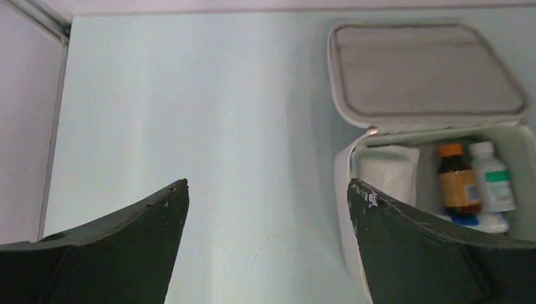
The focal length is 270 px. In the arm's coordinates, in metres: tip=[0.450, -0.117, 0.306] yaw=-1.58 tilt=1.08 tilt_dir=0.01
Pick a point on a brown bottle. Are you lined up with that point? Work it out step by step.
Brown bottle: at (456, 174)
Going straight down, the gripper lands at: (275, 202)
Offset right in the picture ≈ 0.261 m
Offset up in the picture ≈ 0.035 m
Picture right, in the arm's axes = (cos(yaw), sin(yaw)) = (cos(-1.58), sin(-1.58)) = (-0.009, -1.000)
Picture up, in the arm's axes = (-sin(yaw), cos(yaw)) = (1.000, -0.009)
Move = offset right · picture right + offset up · picture up = 0.261 · (-0.009, -1.000) + 0.035 · (1.000, -0.009) = (0.033, -0.261) m
New position = tip + move = (0.450, -0.117) + (0.033, -0.261) = (0.483, -0.378) m
Length of the move = √(0.033² + (-0.261)²) = 0.263 m
Lined up (within 0.02 m)? 0.263 ≥ 0.02, so no
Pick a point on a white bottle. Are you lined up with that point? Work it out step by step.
White bottle: at (493, 187)
Going straight down, the gripper lands at: (275, 202)
Offset right in the picture ≈ 0.309 m
Offset up in the picture ≈ 0.017 m
Picture right, in the arm's axes = (cos(yaw), sin(yaw)) = (cos(-1.58), sin(-1.58)) = (-0.009, -1.000)
Picture up, in the arm's axes = (-sin(yaw), cos(yaw)) = (1.000, -0.009)
Move = offset right · picture right + offset up · picture up = 0.309 · (-0.009, -1.000) + 0.017 · (1.000, -0.009) = (0.014, -0.309) m
New position = tip + move = (0.450, -0.117) + (0.014, -0.309) = (0.464, -0.426) m
Length of the move = √(0.014² + (-0.309)²) = 0.309 m
Lined up (within 0.02 m)? 0.309 ≥ 0.02, so no
